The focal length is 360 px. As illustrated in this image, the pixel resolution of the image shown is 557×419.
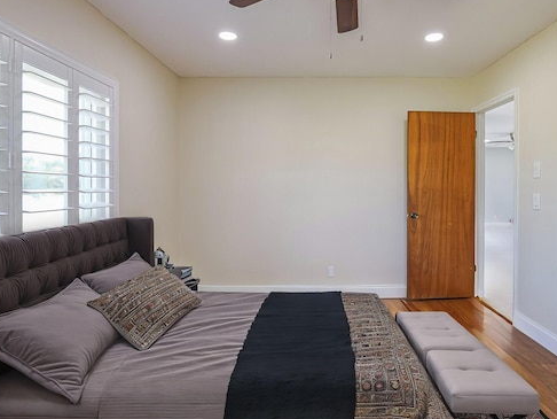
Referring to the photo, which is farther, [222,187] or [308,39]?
[222,187]

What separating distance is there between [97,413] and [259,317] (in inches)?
37.6

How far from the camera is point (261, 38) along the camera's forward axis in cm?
315

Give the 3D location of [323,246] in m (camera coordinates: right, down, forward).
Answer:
(0.56, 0.44, 4.34)

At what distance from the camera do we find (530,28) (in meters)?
2.76

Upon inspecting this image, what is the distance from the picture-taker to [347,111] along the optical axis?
4224 millimetres

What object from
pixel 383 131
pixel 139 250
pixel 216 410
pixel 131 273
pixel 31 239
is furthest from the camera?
pixel 383 131

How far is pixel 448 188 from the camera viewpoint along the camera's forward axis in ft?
13.2

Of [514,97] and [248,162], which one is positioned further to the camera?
[248,162]

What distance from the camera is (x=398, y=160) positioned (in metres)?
4.20

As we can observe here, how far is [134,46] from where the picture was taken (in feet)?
11.1

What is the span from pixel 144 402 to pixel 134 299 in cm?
68

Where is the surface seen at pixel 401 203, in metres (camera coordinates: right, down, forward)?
(1.50, -0.07, 4.22)

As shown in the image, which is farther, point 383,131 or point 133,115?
point 383,131

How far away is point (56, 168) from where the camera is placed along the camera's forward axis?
244 cm

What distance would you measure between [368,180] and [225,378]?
3156mm

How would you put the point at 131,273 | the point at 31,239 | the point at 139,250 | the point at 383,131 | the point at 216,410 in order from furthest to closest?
1. the point at 383,131
2. the point at 139,250
3. the point at 131,273
4. the point at 31,239
5. the point at 216,410

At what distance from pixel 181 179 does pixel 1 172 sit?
96.6 inches

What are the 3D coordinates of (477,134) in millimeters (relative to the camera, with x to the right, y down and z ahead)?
(2378, -889, 4044)

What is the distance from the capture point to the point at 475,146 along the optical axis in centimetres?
403

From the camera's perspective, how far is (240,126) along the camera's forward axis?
14.3 feet

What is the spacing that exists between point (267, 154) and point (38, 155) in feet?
8.08

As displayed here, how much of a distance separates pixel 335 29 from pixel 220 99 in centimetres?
188
